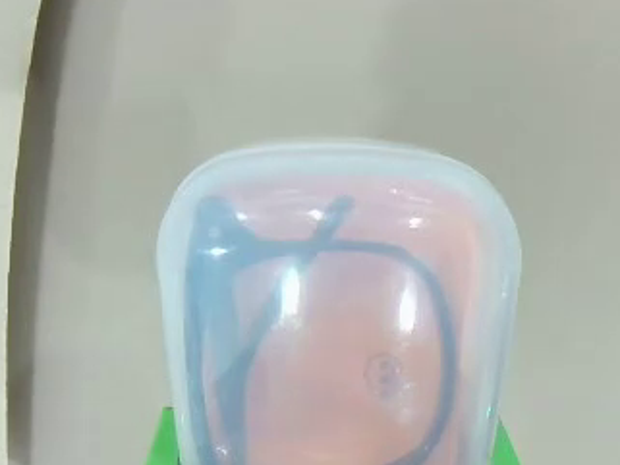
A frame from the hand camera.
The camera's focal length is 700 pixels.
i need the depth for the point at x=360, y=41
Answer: 0.277 m from the camera.
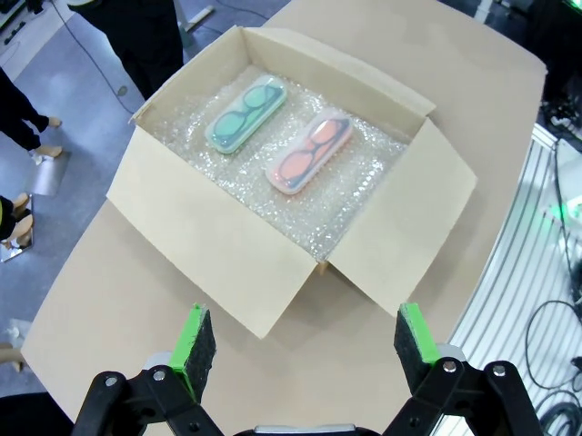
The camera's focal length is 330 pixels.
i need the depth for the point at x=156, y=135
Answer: 0.505 m from the camera.
